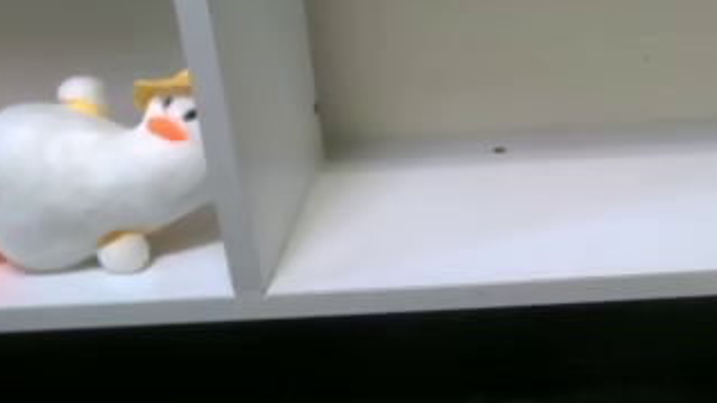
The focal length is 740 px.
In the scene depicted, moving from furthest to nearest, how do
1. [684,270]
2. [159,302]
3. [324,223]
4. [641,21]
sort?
1. [641,21]
2. [324,223]
3. [159,302]
4. [684,270]

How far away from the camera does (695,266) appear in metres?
0.30

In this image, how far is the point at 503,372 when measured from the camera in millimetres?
389

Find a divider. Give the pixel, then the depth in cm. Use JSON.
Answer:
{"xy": [236, 59], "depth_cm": 30.4}

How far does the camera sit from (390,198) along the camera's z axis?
392mm

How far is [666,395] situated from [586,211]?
10.1 cm

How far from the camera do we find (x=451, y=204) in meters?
0.38

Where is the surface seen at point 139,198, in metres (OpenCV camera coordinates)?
(-0.093, -0.001, 0.336)

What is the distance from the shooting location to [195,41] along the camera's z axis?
0.28 metres

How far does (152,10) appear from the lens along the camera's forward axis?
430 mm

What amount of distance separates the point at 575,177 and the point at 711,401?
13.4cm

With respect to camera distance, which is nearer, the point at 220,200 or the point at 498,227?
the point at 220,200

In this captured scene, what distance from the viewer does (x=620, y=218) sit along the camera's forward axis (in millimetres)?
344

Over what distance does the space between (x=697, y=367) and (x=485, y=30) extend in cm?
22.5

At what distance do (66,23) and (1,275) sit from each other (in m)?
0.15

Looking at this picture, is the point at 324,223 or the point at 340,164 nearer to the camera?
the point at 324,223

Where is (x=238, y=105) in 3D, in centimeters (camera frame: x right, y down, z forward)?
(-4.6, -3.7, 30.4)

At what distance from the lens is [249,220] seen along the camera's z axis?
30.9 cm
